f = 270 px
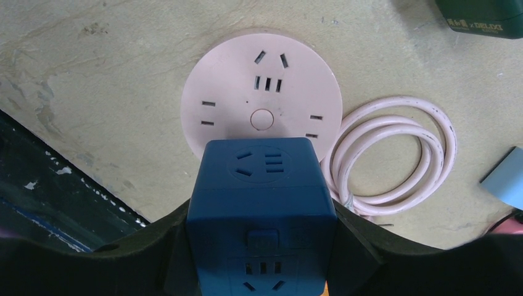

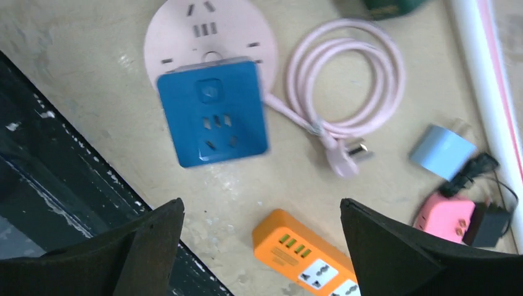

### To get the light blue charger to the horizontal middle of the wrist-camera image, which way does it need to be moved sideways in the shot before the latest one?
left

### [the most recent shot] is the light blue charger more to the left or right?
right

